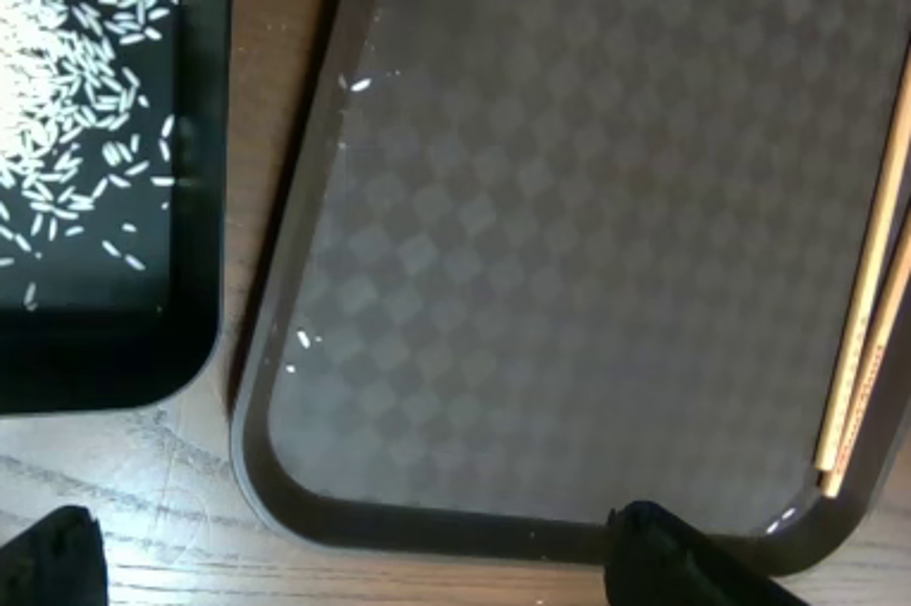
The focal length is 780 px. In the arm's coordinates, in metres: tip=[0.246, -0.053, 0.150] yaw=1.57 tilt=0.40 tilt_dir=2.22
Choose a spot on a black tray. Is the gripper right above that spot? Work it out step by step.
Black tray: pixel (573, 220)
Spot straight below the gripper: (186, 281)
Gap right in the picture ≈ 0.141 m
Gap up in the picture ≈ 0.011 m
Picture right, in the arm's axes = (cos(yaw), sin(yaw)) = (cos(1.57), sin(1.57)) = (0.001, 1.000)
Picture up, in the arm's axes = (-sin(yaw), cos(yaw)) = (-1.000, 0.001)
Move = gap right × picture right + gap up × picture up = 0.141 × (0.001, 1.000) + 0.011 × (-1.000, 0.001) = (-0.011, 0.141) m
Goal = tip + move = (0.246, -0.053) + (-0.011, 0.141) = (0.235, 0.088) m
Distance to move = √((-0.011)² + 0.141²) = 0.141 m
Lined up (within 0.02 m)? 0.141 ≥ 0.02, so no
